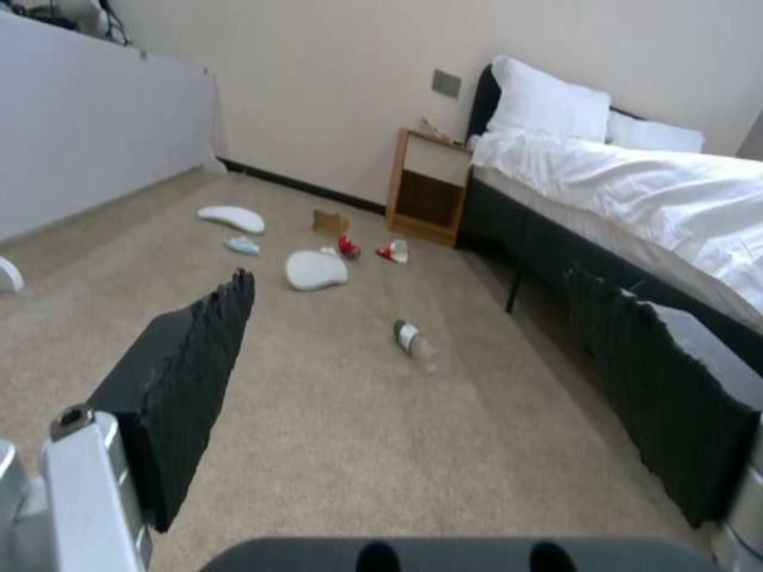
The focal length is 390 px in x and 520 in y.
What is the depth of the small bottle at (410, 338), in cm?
105.7
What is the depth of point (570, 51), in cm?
247.3
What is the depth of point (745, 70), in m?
2.591
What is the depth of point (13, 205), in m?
0.980
